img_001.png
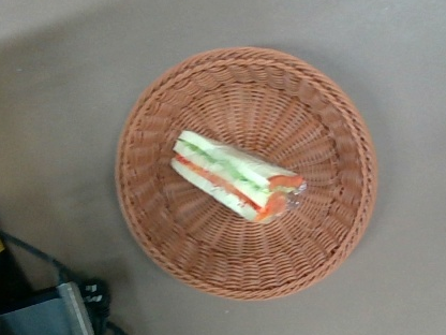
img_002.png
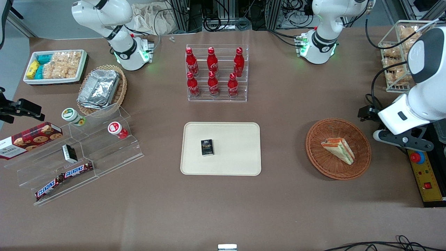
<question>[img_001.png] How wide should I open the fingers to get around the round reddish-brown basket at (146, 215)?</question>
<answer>29.2 centimetres.</answer>
